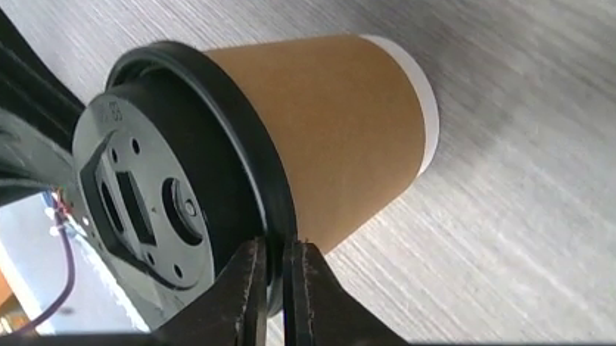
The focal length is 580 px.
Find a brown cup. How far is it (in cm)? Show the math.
Position in the image: (344, 103)
Edge pixels: (303, 39), (386, 204)
Apparent span = √((386 - 303)² + (204 - 39)²) = 185 px
Actual span ≈ 5.9 cm
Distance from the camera = focal length · actual span / apparent span = 580 · 5.9 / 185 = 18.5 cm
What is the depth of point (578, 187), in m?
0.175
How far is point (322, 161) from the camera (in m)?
0.156
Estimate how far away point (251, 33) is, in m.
0.268
